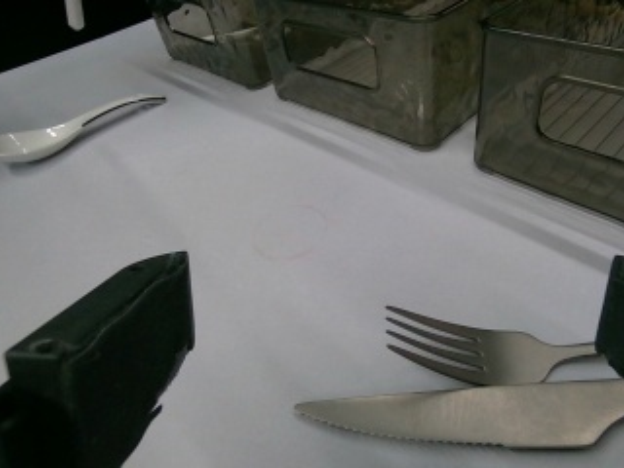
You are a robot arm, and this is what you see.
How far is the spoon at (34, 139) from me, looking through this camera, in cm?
The depth is 33.8 cm.
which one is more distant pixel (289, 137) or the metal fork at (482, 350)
It would be pixel (289, 137).
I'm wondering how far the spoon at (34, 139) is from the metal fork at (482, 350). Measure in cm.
~34.9 cm
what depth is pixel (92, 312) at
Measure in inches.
Looks like 2.5 in.
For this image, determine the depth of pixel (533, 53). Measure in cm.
The camera is 17.0 cm from pixel (533, 53).
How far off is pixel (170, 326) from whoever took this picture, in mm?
The depth is 78 mm.
